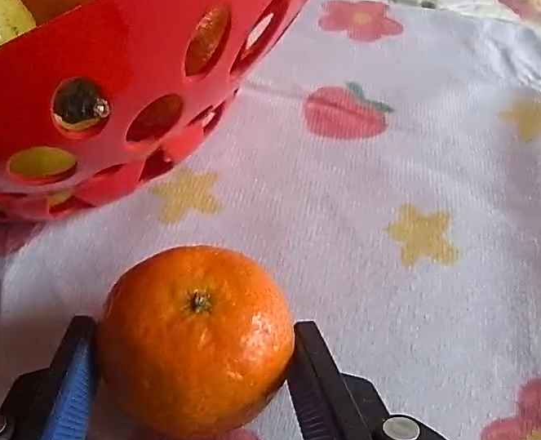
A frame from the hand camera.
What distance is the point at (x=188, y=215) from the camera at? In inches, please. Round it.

6 in.

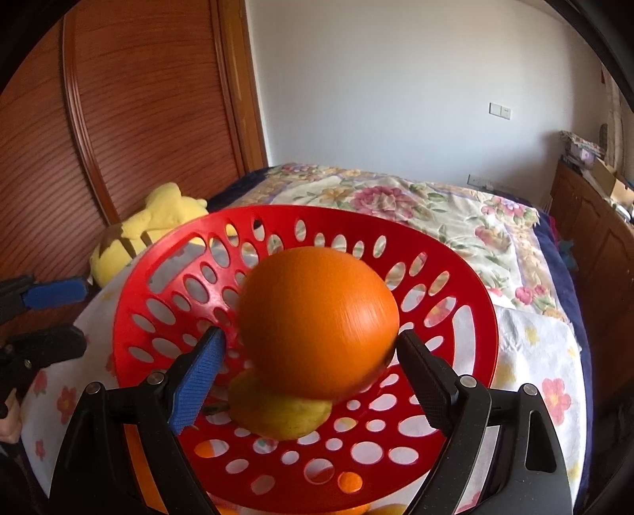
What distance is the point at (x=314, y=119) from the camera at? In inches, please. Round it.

69 in.

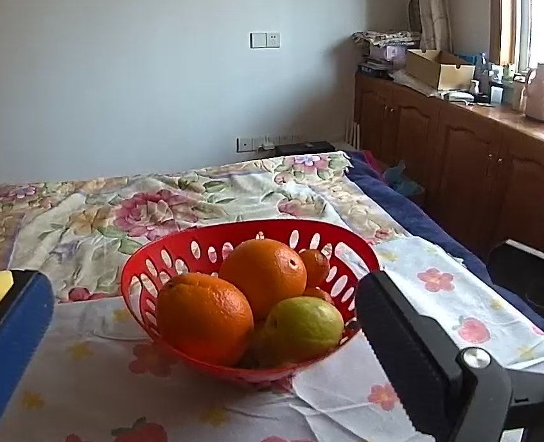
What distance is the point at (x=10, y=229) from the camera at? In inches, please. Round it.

38 in.

